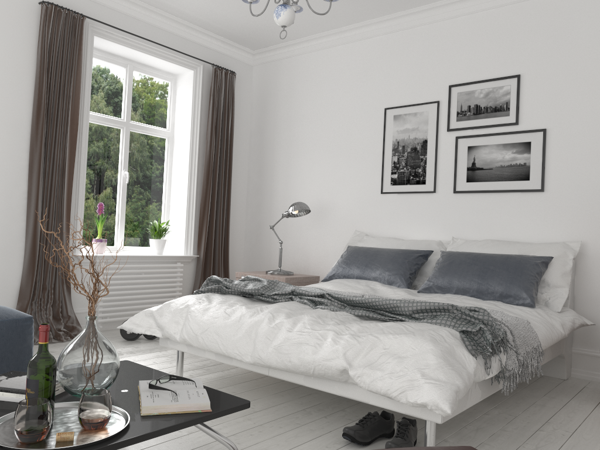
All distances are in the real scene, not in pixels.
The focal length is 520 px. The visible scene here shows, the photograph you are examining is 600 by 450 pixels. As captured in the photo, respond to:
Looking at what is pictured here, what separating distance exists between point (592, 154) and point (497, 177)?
27.2 inches

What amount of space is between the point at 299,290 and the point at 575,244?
2096mm

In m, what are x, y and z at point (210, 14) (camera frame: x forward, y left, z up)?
(5.03, 0.87, 2.03)

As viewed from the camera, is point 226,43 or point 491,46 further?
point 226,43

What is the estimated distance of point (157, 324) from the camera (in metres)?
3.14

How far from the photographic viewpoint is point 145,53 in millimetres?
4985

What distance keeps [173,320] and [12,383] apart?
49.4 inches

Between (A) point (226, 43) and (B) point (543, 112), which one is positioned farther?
(A) point (226, 43)

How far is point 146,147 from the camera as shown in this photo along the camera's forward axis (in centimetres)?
540

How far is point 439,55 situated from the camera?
4.59 meters

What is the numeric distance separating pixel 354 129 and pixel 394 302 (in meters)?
2.82

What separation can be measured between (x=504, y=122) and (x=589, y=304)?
60.7 inches

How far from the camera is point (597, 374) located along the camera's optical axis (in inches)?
145

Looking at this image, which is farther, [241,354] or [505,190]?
[505,190]

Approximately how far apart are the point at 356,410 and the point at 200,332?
3.11 feet

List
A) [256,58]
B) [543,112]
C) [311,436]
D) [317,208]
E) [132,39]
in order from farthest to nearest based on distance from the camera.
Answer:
[256,58] > [317,208] > [132,39] > [543,112] > [311,436]

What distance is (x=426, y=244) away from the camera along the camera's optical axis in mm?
4365

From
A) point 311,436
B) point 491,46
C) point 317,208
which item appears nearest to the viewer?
point 311,436

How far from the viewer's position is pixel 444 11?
456cm

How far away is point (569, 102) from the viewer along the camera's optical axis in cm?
391

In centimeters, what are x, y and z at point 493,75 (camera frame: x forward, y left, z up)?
(428, -159, 123)

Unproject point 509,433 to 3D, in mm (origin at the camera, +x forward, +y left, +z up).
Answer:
(2574, -1038, -1032)

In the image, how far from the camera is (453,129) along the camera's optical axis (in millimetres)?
4460
